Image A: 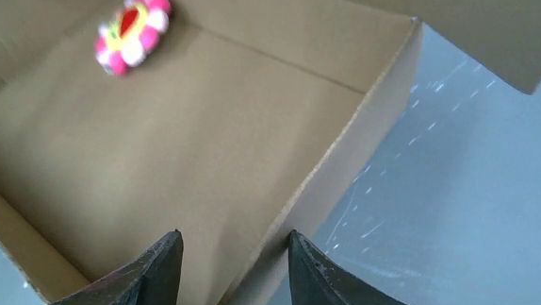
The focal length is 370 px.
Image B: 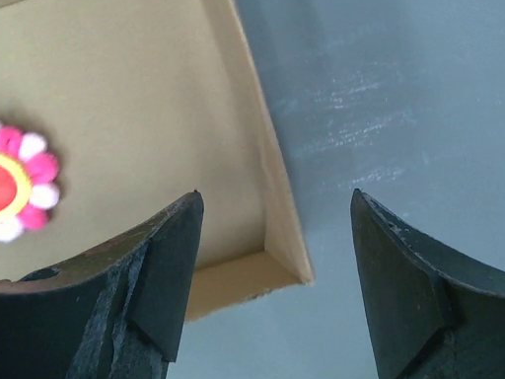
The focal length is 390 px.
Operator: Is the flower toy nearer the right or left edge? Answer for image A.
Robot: left
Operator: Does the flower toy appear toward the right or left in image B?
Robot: left
